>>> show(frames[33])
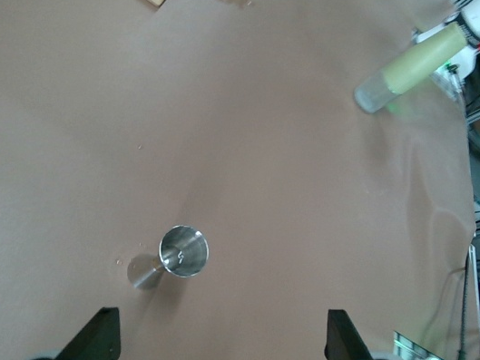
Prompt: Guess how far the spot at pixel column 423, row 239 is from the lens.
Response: 28.6in

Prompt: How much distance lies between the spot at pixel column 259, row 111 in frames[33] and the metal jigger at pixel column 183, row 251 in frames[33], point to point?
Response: 13.5in

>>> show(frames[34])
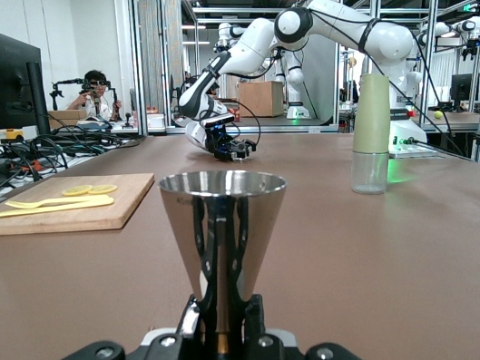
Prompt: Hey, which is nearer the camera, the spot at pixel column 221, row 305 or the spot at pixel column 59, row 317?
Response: The spot at pixel column 221, row 305

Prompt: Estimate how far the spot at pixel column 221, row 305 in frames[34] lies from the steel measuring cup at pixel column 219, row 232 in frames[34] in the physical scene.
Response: 1.1in

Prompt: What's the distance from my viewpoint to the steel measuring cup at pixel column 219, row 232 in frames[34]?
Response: 4.3in

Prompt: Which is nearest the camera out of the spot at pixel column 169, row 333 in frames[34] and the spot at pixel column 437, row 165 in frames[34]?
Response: The spot at pixel column 169, row 333 in frames[34]

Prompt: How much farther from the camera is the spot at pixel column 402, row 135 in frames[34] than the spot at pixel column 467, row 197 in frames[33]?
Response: 7.3in

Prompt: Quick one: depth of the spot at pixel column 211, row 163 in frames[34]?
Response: 42.7in

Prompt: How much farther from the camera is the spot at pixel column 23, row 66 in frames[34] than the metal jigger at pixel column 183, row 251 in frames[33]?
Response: 39.2in

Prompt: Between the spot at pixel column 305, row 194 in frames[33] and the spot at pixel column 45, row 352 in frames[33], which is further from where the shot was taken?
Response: The spot at pixel column 305, row 194 in frames[33]

